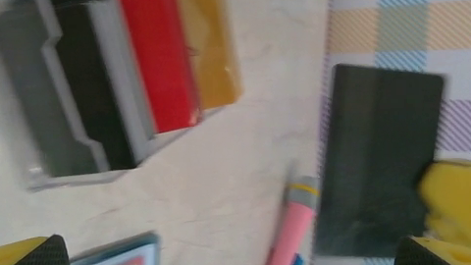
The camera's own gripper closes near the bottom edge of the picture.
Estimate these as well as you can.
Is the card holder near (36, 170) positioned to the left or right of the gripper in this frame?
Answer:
left
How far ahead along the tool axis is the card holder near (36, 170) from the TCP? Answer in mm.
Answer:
110
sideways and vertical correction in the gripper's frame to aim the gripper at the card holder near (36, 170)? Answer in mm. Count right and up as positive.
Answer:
-107, -50
